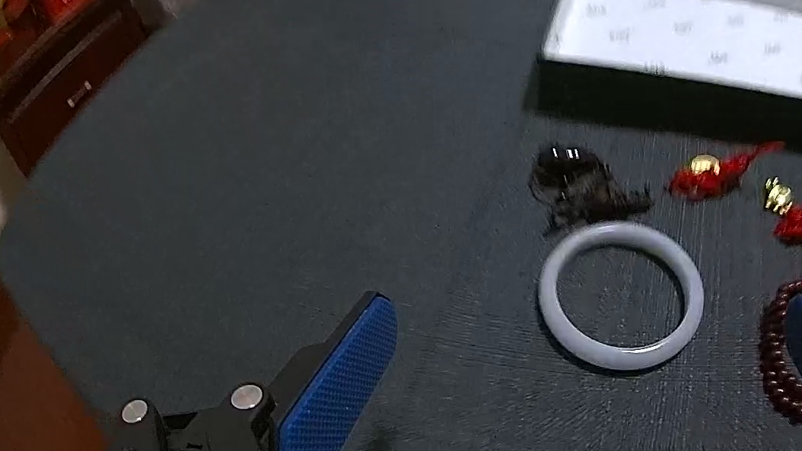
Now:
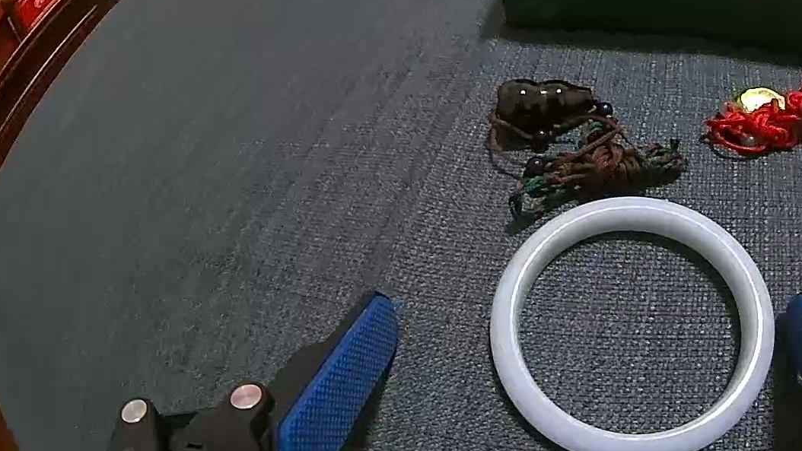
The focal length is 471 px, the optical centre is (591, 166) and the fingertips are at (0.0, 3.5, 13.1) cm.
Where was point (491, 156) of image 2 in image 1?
[533, 191]
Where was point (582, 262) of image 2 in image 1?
[589, 259]
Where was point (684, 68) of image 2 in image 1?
[656, 140]
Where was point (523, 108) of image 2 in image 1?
[554, 163]
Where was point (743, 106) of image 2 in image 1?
[692, 167]
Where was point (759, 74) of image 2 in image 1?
[706, 146]
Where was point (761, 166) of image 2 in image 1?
[701, 206]
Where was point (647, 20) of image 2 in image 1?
[635, 108]
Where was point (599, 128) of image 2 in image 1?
[602, 178]
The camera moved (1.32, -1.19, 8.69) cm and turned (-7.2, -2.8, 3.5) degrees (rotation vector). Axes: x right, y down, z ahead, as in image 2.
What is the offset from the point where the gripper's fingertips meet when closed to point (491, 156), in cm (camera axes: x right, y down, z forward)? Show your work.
In image 1: (533, 191)
Lens distortion: small
With the camera's turn undone = (533, 191) rotated by (7.2, 2.8, -3.5) degrees = (556, 135)
Disparity in x = 556 − 491 = 65 px
Pixels from centre = 556 − 591 = -35 px
Depth = (focal length × move right − pixels from centre × move ahead) / disparity = (471 × 1.32 − (-35) × 8.69) / 65 = (621.72 − (-304.15)) / 65 = 925.87 / 65 = 14.2 cm
Right of the camera = (x − centre x) × depth / focal length = (491 − 591) × 14.2 / 471 = -3.0 cm
Down from the camera = (y − centre y) × depth / focal length = (156 − 166) × 14.2 / 471 = -0.3 cm
From the fingertips = (right, down, depth) − fingertips = (-3.0, -0.3, 14.2) − (0.0, 3.5, 13.1) = (-3.0, -3.8, 1.1) cm
Is that point where the fingertips would close? no
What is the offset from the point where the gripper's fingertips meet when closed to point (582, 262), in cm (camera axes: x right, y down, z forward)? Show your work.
In image 1: (589, 259)
Lens distortion: small
With the camera's turn undone = (589, 259) rotated by (7.2, 2.8, -3.5) degrees = (616, 198)
Disparity in y = 198 − 262 = -64 px
Pixels from centre = 198 − 166 = 32 px
Depth = (focal length × move down − pixels from centre × move ahead) / disparity = (471 × (-1.19) − 32 × 8.69) / (-64) = (-560.49 − 278.08) / (-64) = -838.57 / (-64) = 13.1 cm
Right of the camera = (x − centre x) × depth / focal length = (582 − 591) × 13.1 / 471 = -0.3 cm
Down from the camera = (y − centre y) × depth / focal length = (262 − 166) × 13.1 / 471 = 2.7 cm
From the fingertips = (right, down, depth) − fingertips = (-0.3, 2.7, 13.1) − (0.0, 3.5, 13.1) = (-0.3, -0.8, 0.0) cm
Is that point where the fingertips would close? yes
